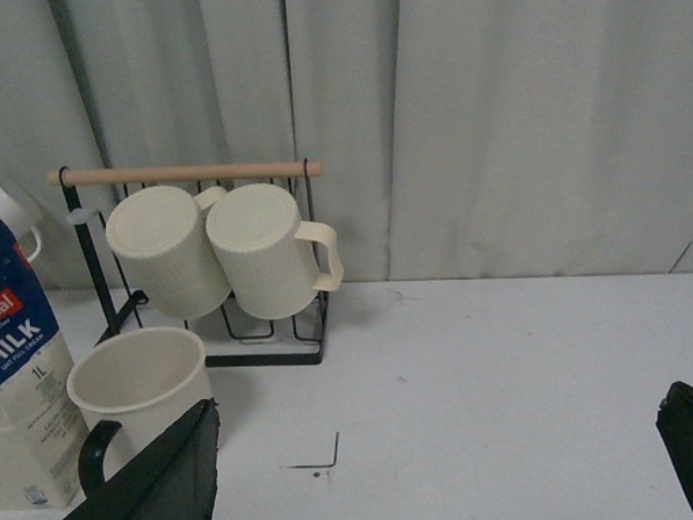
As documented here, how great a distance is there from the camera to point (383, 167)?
55.7 centimetres

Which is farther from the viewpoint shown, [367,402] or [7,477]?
[367,402]

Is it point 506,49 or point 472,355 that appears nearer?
point 506,49

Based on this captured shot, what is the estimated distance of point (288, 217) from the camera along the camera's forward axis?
437mm

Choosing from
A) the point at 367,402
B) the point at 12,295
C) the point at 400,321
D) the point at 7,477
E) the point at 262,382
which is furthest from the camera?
the point at 400,321

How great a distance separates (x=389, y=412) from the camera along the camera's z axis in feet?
1.524

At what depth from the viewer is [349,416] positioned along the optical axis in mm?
463

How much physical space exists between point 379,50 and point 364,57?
1.5 cm

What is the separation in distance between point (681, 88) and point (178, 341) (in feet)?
1.659

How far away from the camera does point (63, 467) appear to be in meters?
0.401

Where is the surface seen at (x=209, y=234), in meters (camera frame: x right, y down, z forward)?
(-0.108, -0.020, 0.436)

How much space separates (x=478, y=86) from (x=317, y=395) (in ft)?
1.059

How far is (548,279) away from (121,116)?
1.652 feet

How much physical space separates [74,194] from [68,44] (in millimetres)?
139

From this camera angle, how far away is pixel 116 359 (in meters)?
0.426

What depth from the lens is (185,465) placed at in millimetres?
83

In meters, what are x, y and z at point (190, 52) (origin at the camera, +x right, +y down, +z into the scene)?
(-0.142, -0.190, 0.507)

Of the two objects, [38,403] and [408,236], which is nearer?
[38,403]

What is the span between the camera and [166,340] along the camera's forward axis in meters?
0.434

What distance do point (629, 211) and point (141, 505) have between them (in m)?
0.613

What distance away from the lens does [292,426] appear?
456 millimetres

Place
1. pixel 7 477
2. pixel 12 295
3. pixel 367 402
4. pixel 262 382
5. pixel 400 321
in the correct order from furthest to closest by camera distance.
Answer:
pixel 400 321 > pixel 262 382 > pixel 367 402 > pixel 7 477 > pixel 12 295

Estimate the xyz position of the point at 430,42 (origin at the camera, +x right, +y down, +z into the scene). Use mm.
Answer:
(74, -193, 483)
